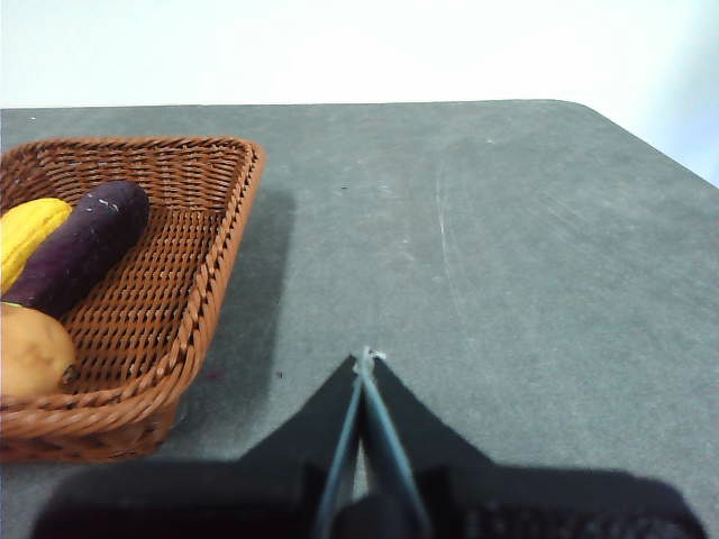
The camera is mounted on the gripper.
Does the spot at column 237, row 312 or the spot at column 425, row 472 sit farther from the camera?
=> the spot at column 237, row 312
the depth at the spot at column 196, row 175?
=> about 41.8 centimeters
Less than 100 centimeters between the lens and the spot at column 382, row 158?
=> yep
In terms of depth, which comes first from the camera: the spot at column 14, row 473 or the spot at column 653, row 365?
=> the spot at column 14, row 473
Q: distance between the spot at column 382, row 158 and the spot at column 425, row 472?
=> about 51.8 centimeters
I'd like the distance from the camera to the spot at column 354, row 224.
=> about 44.1 centimeters
